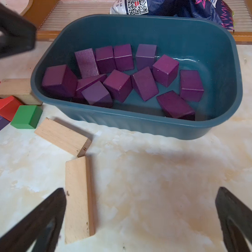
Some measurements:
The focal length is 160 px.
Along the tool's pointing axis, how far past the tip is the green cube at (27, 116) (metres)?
0.132 metres
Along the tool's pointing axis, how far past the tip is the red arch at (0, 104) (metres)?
0.137 metres
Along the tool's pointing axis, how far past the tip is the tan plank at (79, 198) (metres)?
0.045 metres
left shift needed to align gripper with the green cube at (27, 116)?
yes
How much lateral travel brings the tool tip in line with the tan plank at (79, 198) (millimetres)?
65 millimetres left
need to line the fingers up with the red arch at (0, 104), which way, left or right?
left
